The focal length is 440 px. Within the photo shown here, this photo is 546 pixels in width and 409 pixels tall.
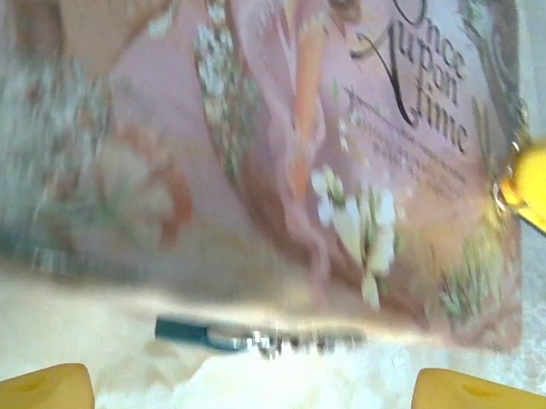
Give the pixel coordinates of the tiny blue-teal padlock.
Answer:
(187,331)

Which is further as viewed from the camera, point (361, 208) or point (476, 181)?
point (476, 181)

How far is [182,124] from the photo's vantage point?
0.240 ft

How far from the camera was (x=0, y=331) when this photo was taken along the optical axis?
0.396ft

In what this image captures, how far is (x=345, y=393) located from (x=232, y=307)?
0.186 m

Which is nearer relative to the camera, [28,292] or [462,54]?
[28,292]

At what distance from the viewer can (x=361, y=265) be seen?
0.350 ft

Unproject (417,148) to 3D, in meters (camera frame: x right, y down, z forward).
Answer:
(0.043, -0.017, 0.135)

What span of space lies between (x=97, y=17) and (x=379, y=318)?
0.292 feet

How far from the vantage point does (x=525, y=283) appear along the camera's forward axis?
1.581ft

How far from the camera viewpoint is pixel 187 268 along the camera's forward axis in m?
0.070

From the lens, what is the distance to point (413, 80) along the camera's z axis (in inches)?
5.49

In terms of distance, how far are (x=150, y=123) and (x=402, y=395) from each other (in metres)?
0.267

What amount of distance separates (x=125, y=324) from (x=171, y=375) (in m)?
0.028

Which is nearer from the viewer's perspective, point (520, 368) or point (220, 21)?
point (220, 21)

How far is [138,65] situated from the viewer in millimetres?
68

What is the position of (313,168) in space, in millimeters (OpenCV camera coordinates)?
(9, -8, 98)

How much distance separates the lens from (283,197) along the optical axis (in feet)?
0.293
